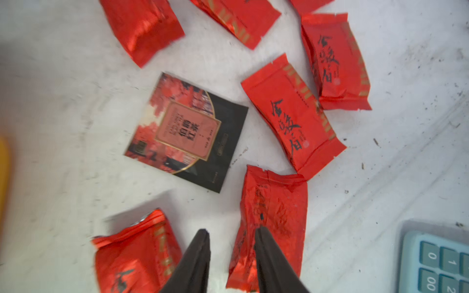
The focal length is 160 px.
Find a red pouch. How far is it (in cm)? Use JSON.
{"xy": [333, 51], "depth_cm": 16.3}
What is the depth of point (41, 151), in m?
0.14
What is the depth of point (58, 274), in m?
0.13
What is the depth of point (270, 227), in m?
0.13
